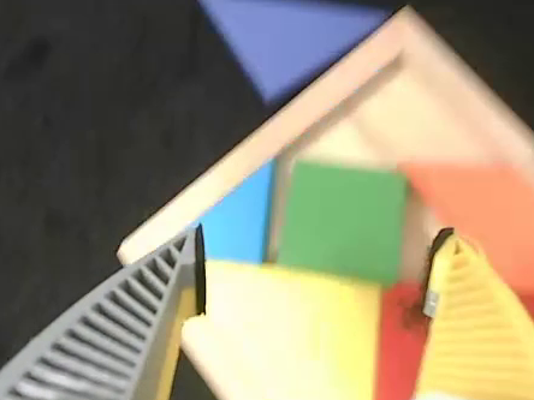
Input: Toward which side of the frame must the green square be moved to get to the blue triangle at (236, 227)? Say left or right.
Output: left
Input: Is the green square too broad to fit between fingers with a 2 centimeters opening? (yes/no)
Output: yes
